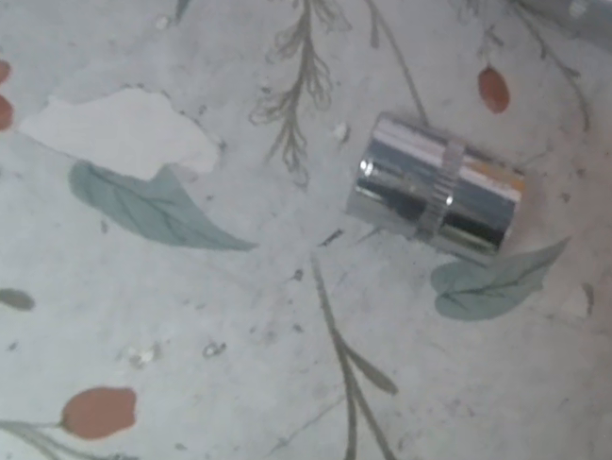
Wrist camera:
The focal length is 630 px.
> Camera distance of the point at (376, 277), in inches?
about 4.4 inches
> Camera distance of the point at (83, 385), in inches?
about 4.3 inches
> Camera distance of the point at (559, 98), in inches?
about 4.6 inches
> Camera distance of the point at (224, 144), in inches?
about 4.6 inches
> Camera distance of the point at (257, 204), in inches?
about 4.5 inches
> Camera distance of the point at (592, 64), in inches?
about 4.7 inches
